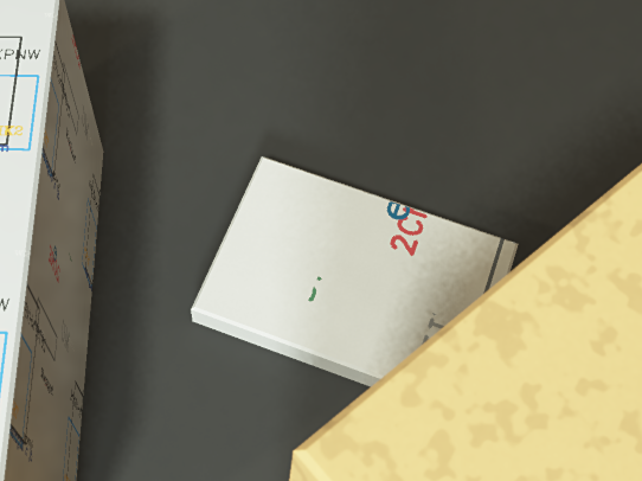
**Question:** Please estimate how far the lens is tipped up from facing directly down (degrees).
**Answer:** 27 deg.

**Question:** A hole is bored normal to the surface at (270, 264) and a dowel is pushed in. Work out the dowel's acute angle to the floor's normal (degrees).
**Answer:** 0 deg.

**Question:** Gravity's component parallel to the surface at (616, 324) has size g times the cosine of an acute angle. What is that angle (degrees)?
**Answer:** 90 deg.

